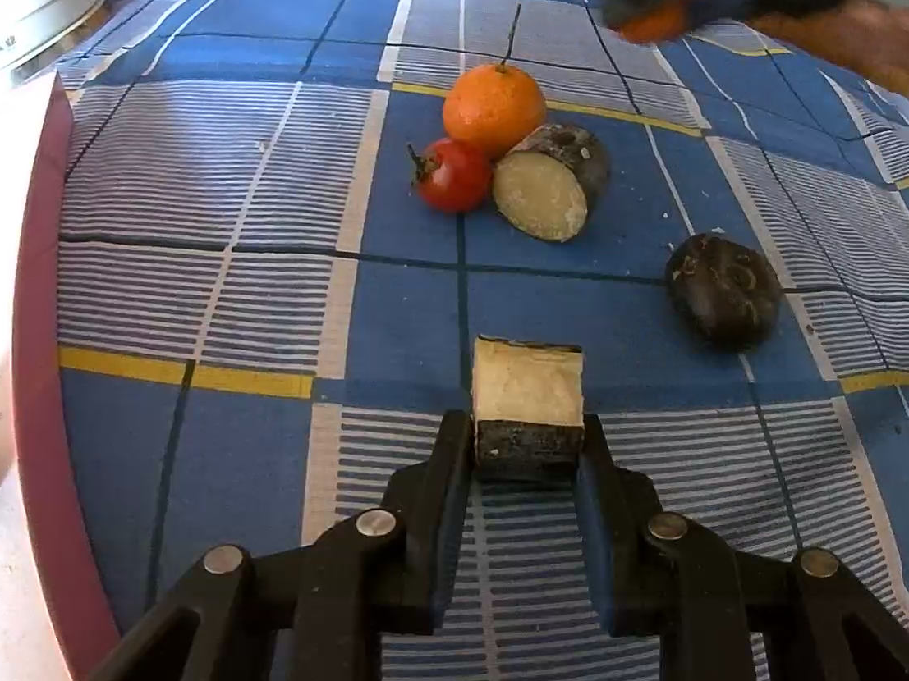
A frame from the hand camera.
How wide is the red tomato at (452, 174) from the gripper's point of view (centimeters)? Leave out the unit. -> 2.5
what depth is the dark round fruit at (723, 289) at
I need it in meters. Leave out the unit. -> 0.146
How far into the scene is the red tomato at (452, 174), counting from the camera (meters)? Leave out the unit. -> 0.159
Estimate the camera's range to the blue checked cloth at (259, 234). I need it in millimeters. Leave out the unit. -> 148
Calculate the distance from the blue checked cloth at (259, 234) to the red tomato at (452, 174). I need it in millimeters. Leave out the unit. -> 67
